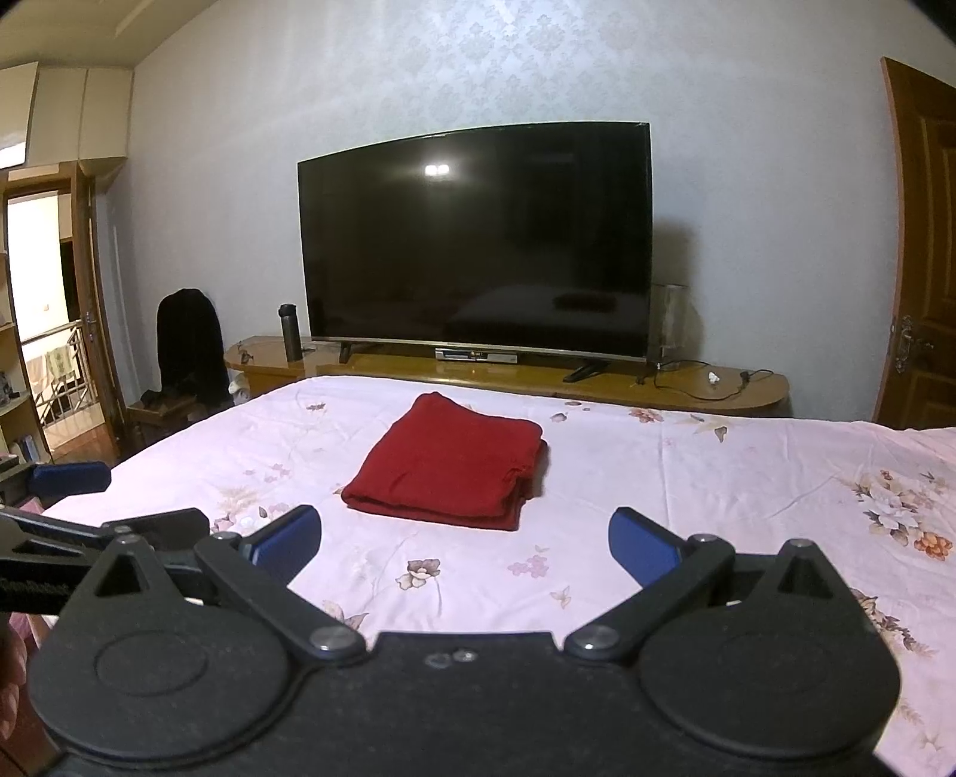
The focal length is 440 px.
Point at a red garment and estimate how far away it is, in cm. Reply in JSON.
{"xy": [446, 462], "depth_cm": 56.9}
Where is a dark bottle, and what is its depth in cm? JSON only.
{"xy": [287, 314], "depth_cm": 146.1}
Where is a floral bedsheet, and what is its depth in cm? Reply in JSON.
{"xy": [506, 584], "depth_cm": 40.7}
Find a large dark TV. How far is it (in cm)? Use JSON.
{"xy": [496, 238], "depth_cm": 123.2}
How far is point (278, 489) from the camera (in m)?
0.573
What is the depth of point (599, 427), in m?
0.751
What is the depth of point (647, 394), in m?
1.145
